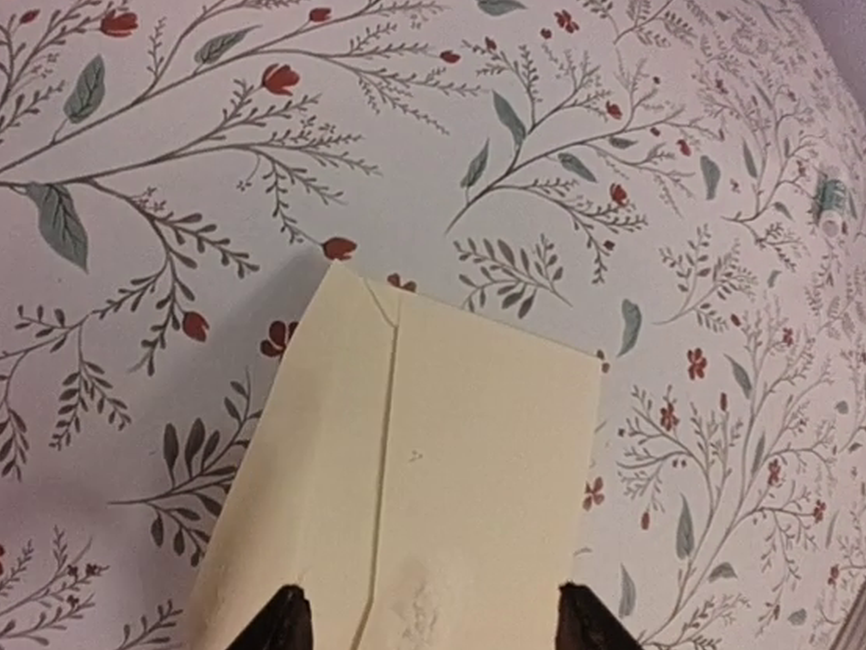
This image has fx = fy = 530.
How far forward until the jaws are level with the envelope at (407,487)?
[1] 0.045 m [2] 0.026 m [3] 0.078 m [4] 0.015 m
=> [3] 0.078 m
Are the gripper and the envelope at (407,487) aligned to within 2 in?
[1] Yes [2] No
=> [1] Yes
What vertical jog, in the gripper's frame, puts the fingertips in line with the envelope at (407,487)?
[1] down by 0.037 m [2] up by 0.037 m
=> [1] down by 0.037 m
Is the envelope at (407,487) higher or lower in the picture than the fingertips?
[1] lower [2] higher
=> [2] higher
